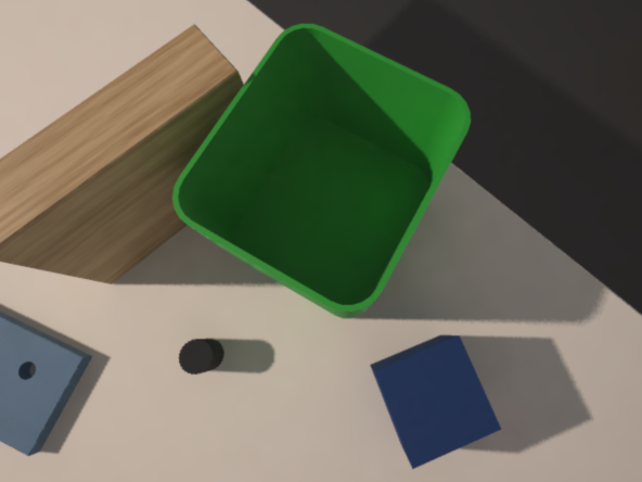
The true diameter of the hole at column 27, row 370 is 1.3 cm.
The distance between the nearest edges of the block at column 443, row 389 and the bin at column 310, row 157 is 3.6 cm.
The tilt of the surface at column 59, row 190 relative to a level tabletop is 0°.
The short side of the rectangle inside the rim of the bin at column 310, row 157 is 12.3 cm.
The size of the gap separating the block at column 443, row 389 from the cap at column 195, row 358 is 11.2 cm.
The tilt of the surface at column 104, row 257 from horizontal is 90°.
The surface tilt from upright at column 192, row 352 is 90°.
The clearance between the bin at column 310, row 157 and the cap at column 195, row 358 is 6.1 cm.
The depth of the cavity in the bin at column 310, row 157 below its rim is 11.9 cm.
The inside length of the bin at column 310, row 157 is 13.9 cm.
